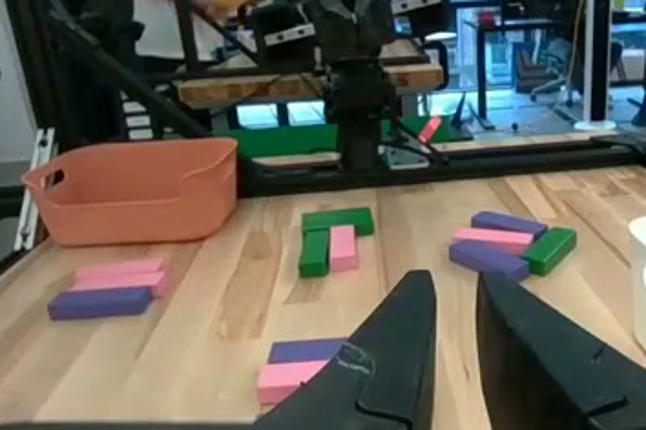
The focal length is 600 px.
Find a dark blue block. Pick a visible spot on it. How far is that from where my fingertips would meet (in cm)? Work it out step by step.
Where the fingertips would meet: pixel (466, 301), depth ≈ 10.9 cm
Dark blue block: pixel (77, 305), depth ≈ 48.5 cm
Ahead = object depth - fingertip depth = 48.5 - 10.9 = 37.6 cm
Right of the fingertips ≈ -28.3 cm
Down from the fingertips ≈ 6.8 cm
Total distance = √(ahead² + right² + down²) = √(37.6² + (-28.3)² + 6.8²) = 47.5 cm
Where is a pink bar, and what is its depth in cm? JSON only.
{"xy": [508, 241], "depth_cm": 54.5}
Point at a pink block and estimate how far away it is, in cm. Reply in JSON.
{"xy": [345, 261], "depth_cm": 53.9}
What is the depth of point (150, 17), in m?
1.940
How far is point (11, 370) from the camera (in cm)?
42.1
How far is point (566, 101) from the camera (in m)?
4.711
